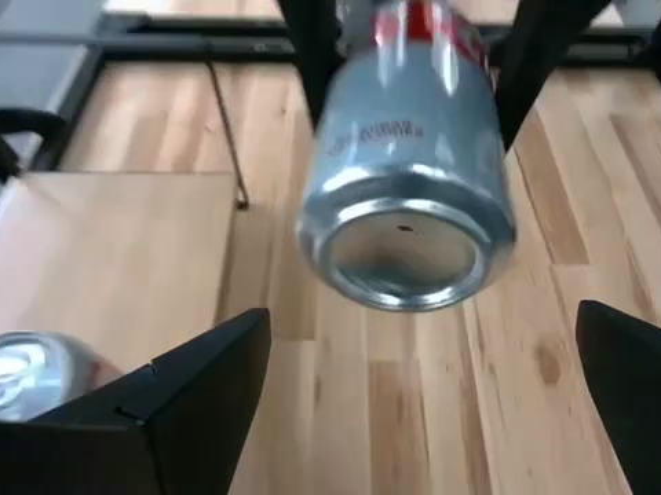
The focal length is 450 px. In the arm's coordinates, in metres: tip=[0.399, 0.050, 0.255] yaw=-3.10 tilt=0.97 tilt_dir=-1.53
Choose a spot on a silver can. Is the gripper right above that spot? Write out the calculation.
Silver can: pixel (406, 226)
Going straight down, the gripper lands at: (383, 488)
Error right in the picture ≈ -0.001 m
Error up in the picture ≈ 0.029 m
Picture right, in the arm's axes = (cos(yaw), sin(yaw)) = (cos(-3.10), sin(-3.10)) = (-0.999, -0.042)
Picture up, in the arm's axes = (-sin(yaw), cos(yaw)) = (0.042, -0.999)
Move = error right * picture right + error up * picture up = -0.001 * (-0.999, -0.042) + 0.029 * (0.042, -0.999) = (0.002, -0.029) m
Goal = tip + move = (0.399, 0.050) + (0.002, -0.029) = (0.401, 0.021) m
Length of the move = sqrt(0.002^2 + (-0.029)^2) = 0.029 m
Lined up (within 0.02 m)? 0.029 >= 0.02, so no
